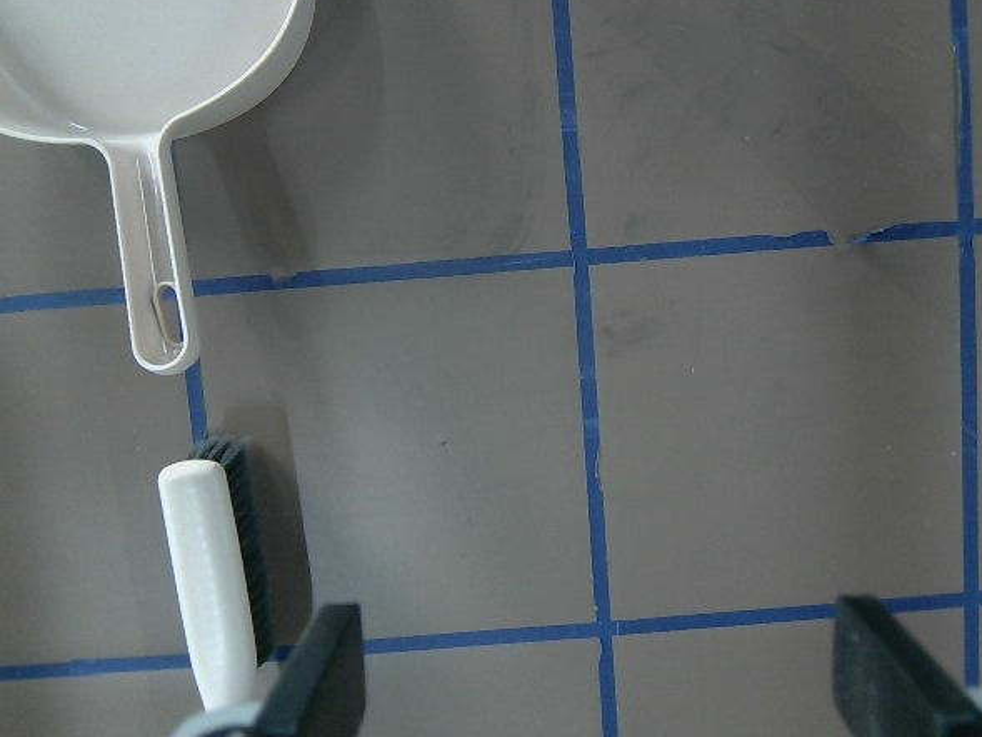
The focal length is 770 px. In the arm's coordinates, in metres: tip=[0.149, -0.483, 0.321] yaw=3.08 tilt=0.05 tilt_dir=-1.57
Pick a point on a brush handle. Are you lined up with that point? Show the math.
Brush handle: at (194, 494)
Going straight down, the gripper lands at: (560, 408)
Gap right in the picture ≈ -0.205 m
Gap up in the picture ≈ -0.037 m
Picture right, in the arm's axes = (cos(yaw), sin(yaw)) = (cos(3.08), sin(3.08)) = (-0.998, 0.062)
Picture up, in the arm's axes = (-sin(yaw), cos(yaw)) = (-0.062, -0.998)
Move = gap right × picture right + gap up × picture up = -0.205 × (-0.998, 0.062) + (-0.037) × (-0.062, -0.998) = (0.207, 0.024) m
New position = tip + move = (0.149, -0.483) + (0.207, 0.024) = (0.356, -0.459) m
Distance to move = √(0.207² + 0.024²) = 0.208 m
Lined up (within 0.02 m)? 0.208 ≥ 0.02, so no
